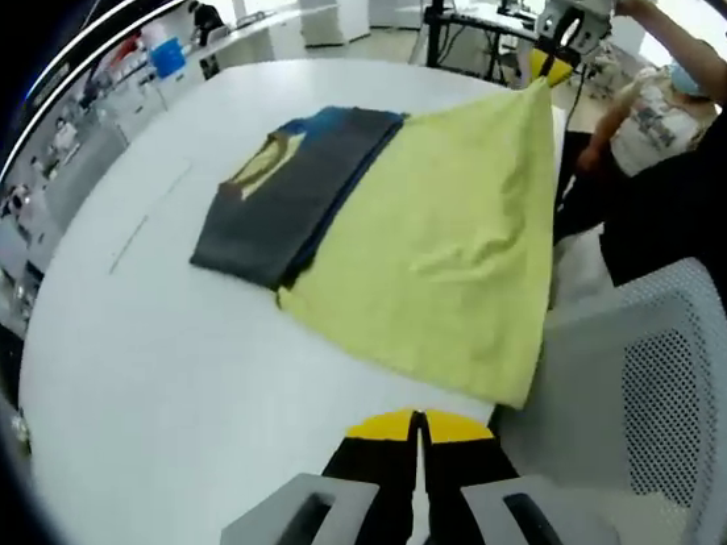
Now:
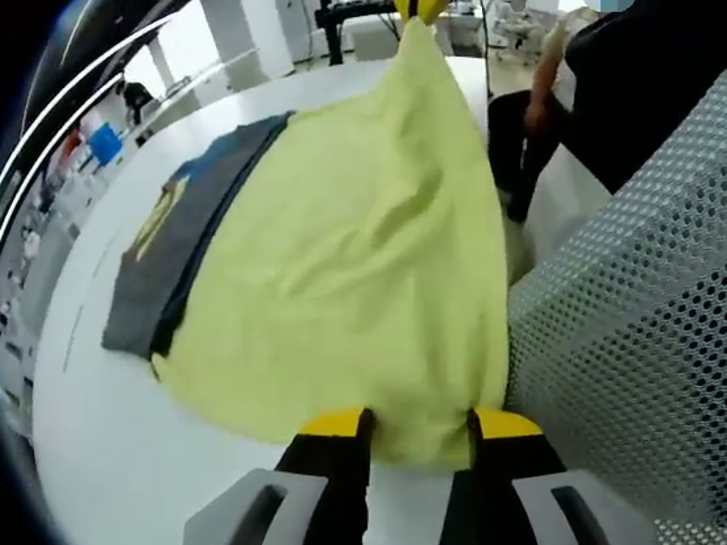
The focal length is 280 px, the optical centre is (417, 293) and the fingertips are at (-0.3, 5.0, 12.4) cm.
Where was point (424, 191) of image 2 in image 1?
[512, 238]
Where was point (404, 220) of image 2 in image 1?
[496, 251]
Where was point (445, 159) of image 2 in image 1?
[529, 219]
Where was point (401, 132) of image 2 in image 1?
[504, 188]
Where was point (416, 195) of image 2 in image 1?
[507, 240]
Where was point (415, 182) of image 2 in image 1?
[508, 231]
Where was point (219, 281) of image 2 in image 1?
[351, 245]
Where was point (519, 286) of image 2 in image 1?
[552, 314]
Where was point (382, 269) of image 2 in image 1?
[478, 279]
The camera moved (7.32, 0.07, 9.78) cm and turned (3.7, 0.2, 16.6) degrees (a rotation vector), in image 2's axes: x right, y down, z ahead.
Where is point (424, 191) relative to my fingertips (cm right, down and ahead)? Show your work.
Same point in image 1: (512, 238)
Lens distortion: too large to triangulate
Estimated depth ~ 18.1 cm
Right of the camera ~ 0.5 cm
Down from the camera ~ -6.9 cm
From the fingertips = (right, down, depth) - fingertips = (0.5, -6.9, 18.1) - (-0.3, 5.0, 12.4) = (0.8, -11.9, 5.7) cm
Between the fingers? no
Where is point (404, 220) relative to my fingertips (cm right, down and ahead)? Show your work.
Same point in image 1: (496, 251)
Lens distortion: small
Without the rotation = (496, 251) rotated by (-3.7, -0.2, -16.6) degrees = (482, 249)
Parallax in x = 482 - 404 = 78 px
Pixels from centre = 482 - 417 = 65 px
Depth = (focal length * move right - pixels from centre * move ahead) / parallax = (280 * 7.32 - 65 * 9.78) / 78 = (2049.6 - 635.7) / 78 = 1413.9 / 78 = 18.1 cm
Right of the camera = (x - centre x) * depth / focal length = (404 - 417) * 18.1 / 280 = -0.8 cm
Down from the camera = (y - centre y) * depth / focal length = (220 - 293) * 18.1 / 280 = -4.7 cm
From the fingertips = (right, down, depth) - fingertips = (-0.8, -4.7, 18.1) - (-0.3, 5.0, 12.4) = (-0.5, -9.7, 5.7) cm
Between the fingers? no
